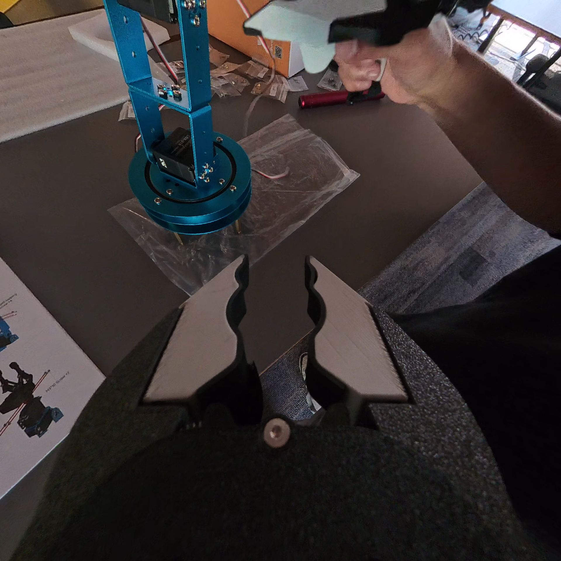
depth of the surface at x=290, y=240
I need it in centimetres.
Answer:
Approximately 30.3 centimetres.
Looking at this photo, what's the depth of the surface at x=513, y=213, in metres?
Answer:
The surface at x=513, y=213 sits about 1.808 metres away.
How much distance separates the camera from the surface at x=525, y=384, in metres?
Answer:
Somewhere near 0.170 metres.
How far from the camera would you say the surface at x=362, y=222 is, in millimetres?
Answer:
Roughly 323 millimetres from the viewpoint.
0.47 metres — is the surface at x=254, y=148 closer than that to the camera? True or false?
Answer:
true
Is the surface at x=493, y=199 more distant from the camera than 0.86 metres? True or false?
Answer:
true
